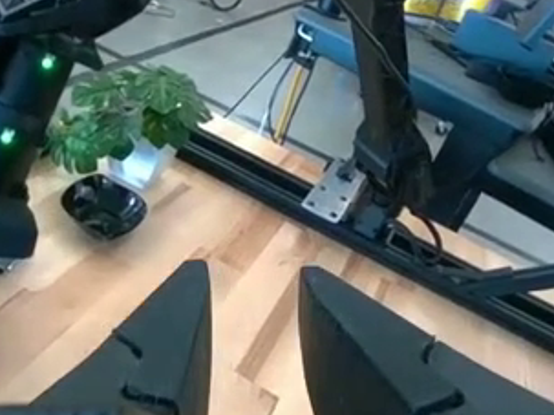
1. Is pixel (328, 295) more than 65 millimeters from where the picture was taken?
yep
2. What depth would a depth sensor at the camera report for pixel (463, 384)? (in mm) Just the number.
68
3. Depth of pixel (304, 392) from the viewer? (in mm) Just the number.
519
4. Hey, which is nearer the camera, pixel (531, 342) or pixel (308, 15)?
pixel (531, 342)
